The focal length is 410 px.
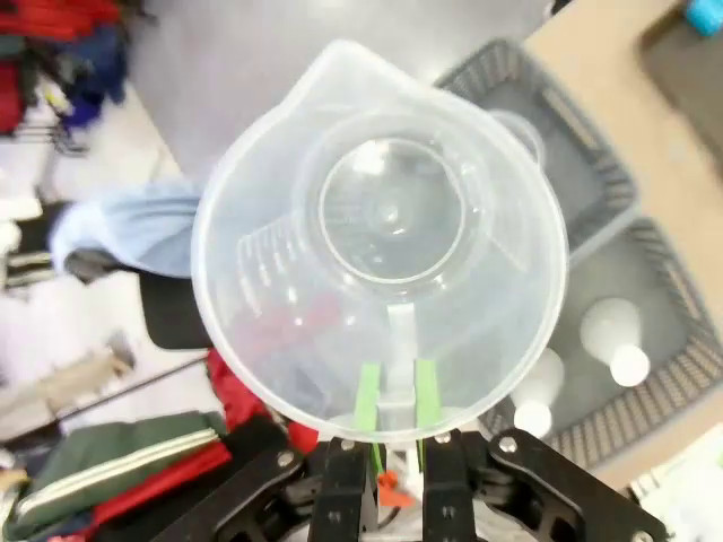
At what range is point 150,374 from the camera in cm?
230.3

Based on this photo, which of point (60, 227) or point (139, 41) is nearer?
point (60, 227)

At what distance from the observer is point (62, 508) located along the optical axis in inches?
28.22

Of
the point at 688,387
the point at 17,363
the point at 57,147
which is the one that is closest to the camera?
the point at 688,387

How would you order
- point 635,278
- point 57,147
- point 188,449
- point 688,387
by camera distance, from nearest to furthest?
1. point 688,387
2. point 635,278
3. point 188,449
4. point 57,147

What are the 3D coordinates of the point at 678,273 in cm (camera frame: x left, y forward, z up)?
(-31.8, 33.0, 0.4)

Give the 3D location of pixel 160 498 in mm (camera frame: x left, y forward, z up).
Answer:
(555, 909, -603)

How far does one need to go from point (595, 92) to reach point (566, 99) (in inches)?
5.39

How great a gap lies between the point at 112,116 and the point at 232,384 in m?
1.865

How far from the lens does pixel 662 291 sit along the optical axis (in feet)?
1.383

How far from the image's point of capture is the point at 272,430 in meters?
1.441

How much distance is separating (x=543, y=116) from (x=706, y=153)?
22.8 centimetres

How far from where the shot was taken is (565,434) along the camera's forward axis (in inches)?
19.20

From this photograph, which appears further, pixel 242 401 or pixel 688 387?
pixel 242 401

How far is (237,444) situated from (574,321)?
1.182m

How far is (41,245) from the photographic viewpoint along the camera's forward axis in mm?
1284

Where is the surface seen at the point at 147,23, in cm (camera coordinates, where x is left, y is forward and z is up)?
(130.3, 187.9, 152.6)

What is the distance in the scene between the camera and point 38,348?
3.150 metres

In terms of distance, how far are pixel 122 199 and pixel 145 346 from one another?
1509 mm

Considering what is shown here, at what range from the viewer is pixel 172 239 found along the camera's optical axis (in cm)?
121.2

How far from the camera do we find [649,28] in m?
0.344

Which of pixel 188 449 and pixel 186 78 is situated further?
pixel 186 78

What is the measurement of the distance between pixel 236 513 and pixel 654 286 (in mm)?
524
